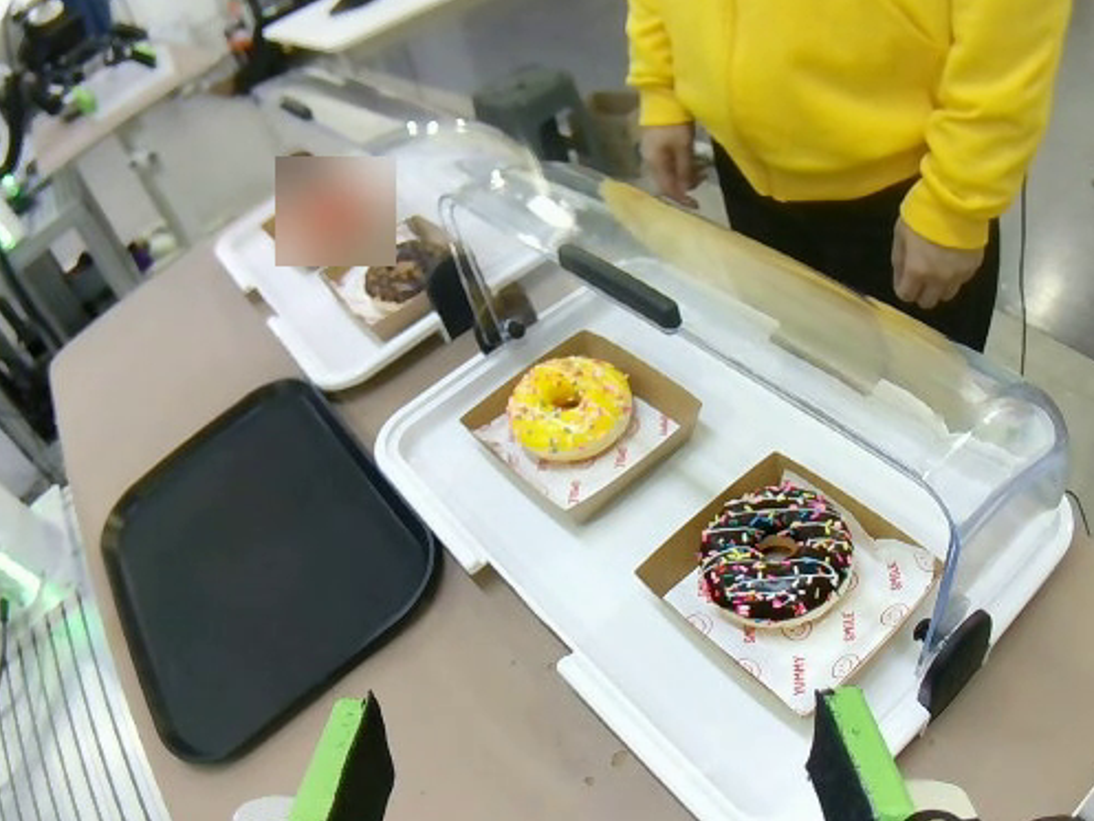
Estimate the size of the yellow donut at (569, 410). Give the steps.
True span ≈ 8.9 cm
Edges: (508, 419), (630, 399)
Span in the image = √((630 − 508)² + (419 − 399)²) = 124 px
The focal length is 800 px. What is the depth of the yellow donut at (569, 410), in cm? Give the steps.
Distance = focal length × true span ÷ span in the image = 800 × 8.9 ÷ 124 = 57.4 cm
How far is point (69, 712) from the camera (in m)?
0.677
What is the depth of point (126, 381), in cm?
80.3
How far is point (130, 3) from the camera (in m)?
3.307
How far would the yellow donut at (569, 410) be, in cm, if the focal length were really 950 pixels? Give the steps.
Distance = focal length × true span ÷ span in the image = 950 × 8.9 ÷ 124 = 68.2 cm
